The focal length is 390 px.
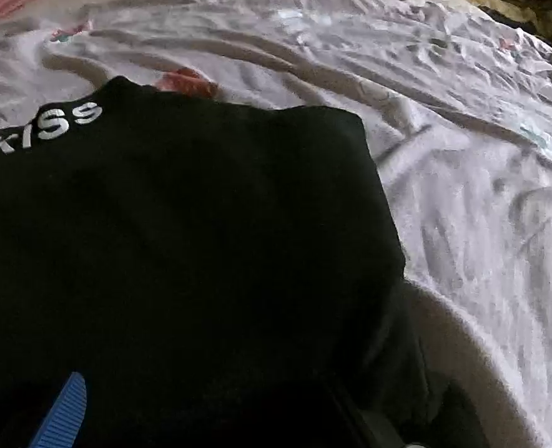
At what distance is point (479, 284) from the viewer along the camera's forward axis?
0.161 meters

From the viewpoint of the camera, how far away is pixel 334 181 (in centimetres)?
16.9

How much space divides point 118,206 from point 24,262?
0.049 m

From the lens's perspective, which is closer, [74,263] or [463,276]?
[74,263]

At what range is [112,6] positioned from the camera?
0.446 m

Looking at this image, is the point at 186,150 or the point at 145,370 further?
the point at 186,150

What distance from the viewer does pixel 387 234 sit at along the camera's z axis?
0.496ft

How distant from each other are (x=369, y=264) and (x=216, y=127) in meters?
0.110

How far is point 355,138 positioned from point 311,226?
0.069 meters

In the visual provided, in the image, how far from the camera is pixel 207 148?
0.186m

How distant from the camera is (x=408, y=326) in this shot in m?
0.127

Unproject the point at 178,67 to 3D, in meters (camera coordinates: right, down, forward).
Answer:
(-0.072, -0.129, 0.285)

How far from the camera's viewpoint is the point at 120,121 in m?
0.206

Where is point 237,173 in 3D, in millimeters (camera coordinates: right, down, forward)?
(-17, -23, 174)

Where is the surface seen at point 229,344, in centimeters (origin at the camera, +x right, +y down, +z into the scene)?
(-1.5, 4.0, 12.2)

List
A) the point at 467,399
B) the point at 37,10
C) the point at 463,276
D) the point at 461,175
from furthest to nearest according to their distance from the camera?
the point at 37,10, the point at 461,175, the point at 463,276, the point at 467,399

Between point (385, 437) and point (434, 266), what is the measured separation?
10.2cm

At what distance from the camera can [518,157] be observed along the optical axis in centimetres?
23.6

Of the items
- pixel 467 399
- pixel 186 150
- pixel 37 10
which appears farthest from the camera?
pixel 37 10

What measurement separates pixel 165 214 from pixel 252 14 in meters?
0.338

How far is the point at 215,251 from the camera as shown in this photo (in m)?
0.146

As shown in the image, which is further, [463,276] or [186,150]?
[186,150]

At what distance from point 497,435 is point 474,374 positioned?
0.024 meters
